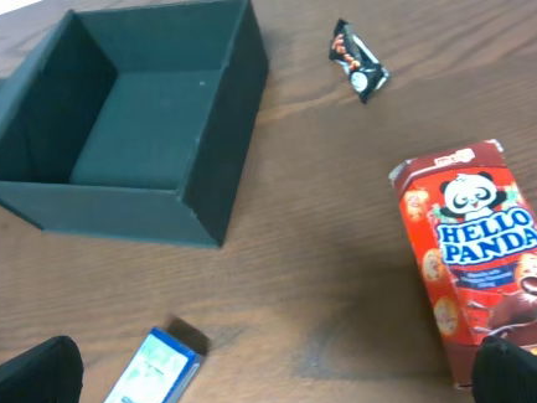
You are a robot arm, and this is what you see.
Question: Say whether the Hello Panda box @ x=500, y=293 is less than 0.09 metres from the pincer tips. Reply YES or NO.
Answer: NO.

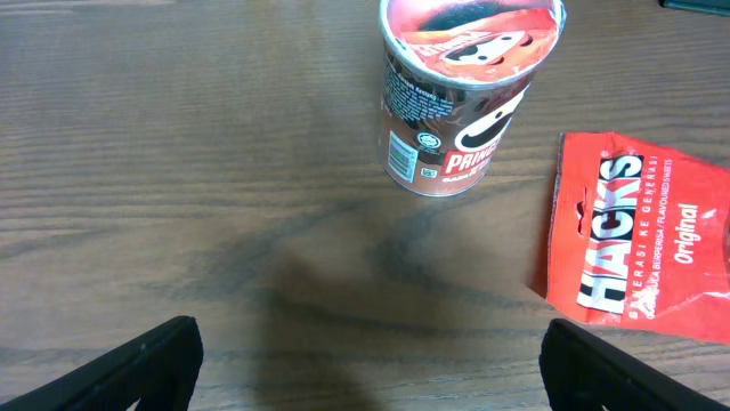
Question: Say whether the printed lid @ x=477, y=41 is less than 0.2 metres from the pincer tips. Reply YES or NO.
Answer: YES.

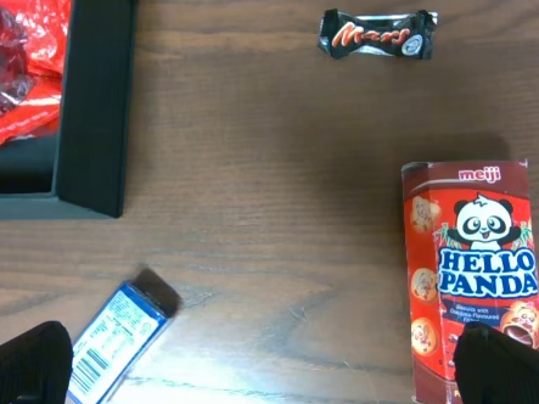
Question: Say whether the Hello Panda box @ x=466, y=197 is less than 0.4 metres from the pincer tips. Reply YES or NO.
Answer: YES.

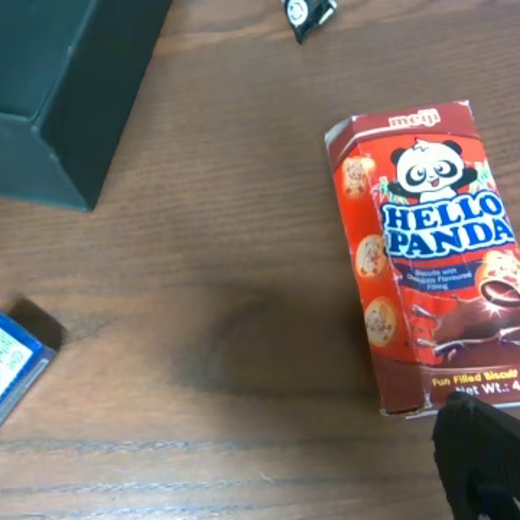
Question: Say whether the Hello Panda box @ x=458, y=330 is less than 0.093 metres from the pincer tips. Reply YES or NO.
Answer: NO.

